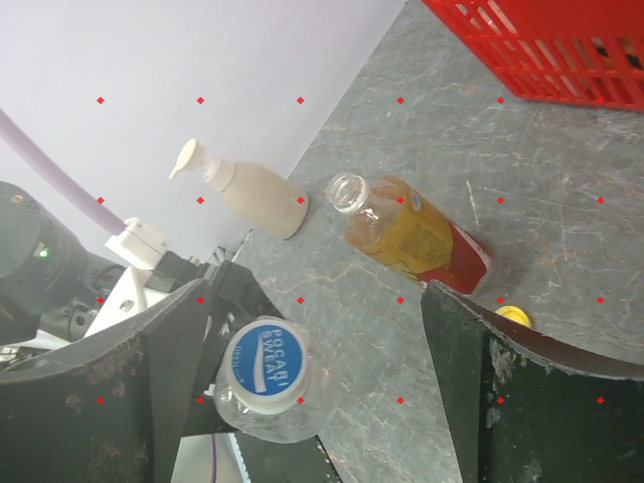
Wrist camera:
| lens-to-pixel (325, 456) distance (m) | 0.43 |
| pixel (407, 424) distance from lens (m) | 0.38 |
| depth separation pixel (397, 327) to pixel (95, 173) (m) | 0.23 |
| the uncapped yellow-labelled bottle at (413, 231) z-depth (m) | 0.31 |
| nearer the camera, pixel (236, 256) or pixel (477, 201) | pixel (477, 201) |
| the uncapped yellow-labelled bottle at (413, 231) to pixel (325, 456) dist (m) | 0.28 |
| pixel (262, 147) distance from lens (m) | 0.76 |
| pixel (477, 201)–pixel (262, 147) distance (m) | 0.46 |
